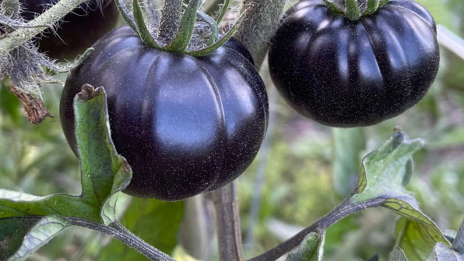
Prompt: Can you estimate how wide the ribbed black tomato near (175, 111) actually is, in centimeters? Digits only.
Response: 6.0

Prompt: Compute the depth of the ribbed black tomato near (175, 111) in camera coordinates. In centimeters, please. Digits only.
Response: 26.4

